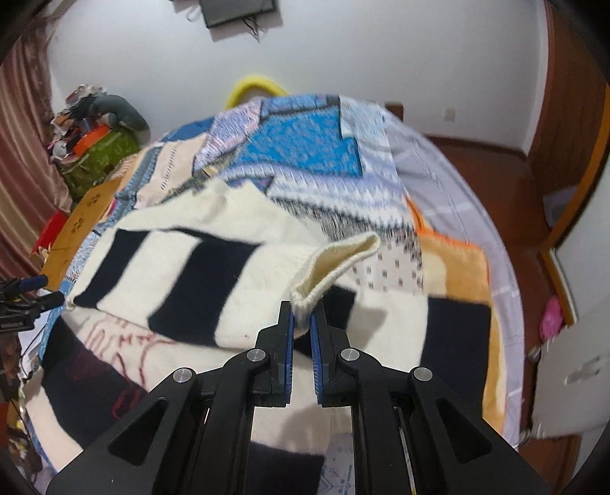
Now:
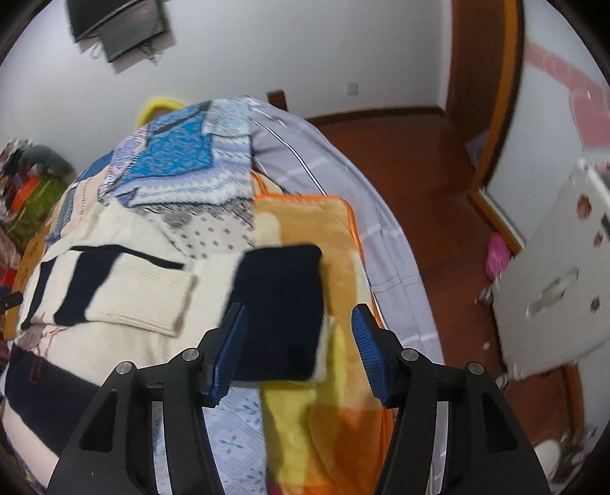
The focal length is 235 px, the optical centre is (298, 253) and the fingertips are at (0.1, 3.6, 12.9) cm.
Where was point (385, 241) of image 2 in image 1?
[510, 302]
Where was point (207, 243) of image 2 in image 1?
[374, 271]
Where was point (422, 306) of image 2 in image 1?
[521, 364]
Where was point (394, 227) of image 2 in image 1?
[513, 288]
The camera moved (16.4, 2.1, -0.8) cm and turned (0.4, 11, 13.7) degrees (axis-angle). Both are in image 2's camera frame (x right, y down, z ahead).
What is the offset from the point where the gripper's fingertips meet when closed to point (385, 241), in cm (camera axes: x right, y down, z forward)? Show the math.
In image 1: (510, 302)
Lens distortion: too large to triangulate
Depth by eye ≈ 31.4 cm
Right of the camera ≈ 12.2 cm
Down from the camera ≈ -1.6 cm
From the fingertips = (right, down, depth) - fingertips = (12.2, -1.6, 31.4) - (0.1, 3.6, 12.9) = (12.1, -5.2, 18.5) cm
Is that point where the fingertips would close? no
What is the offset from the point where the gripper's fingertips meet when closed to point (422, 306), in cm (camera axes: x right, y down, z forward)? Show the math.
In image 1: (521, 364)
Lens distortion: too large to triangulate
Depth by eye ≈ 27.6 cm
Right of the camera ≈ 16.6 cm
Down from the camera ≈ 7.1 cm
From the fingertips = (right, down, depth) - fingertips = (16.6, 7.1, 27.6) - (0.1, 3.6, 12.9) = (16.5, 3.5, 14.7) cm
Is that point where the fingertips would close? no
